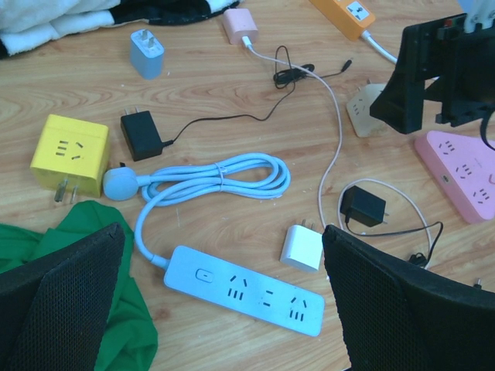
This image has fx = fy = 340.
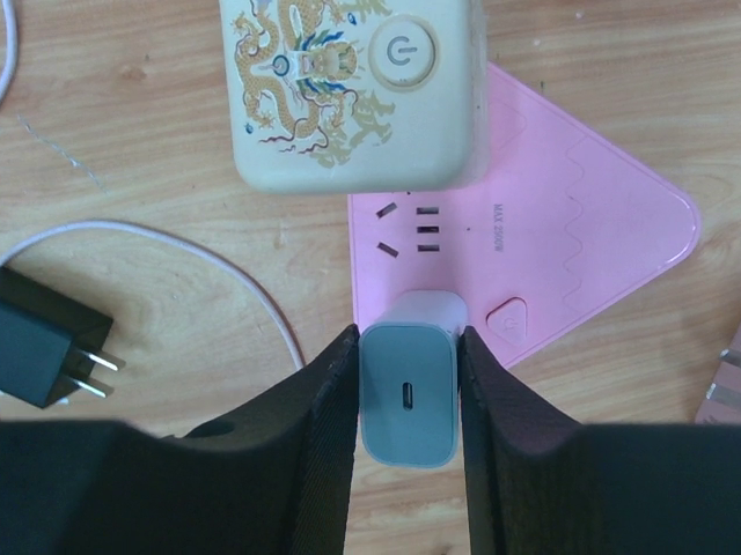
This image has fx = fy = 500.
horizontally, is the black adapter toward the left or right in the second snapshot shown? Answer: left
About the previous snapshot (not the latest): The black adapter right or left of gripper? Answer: left
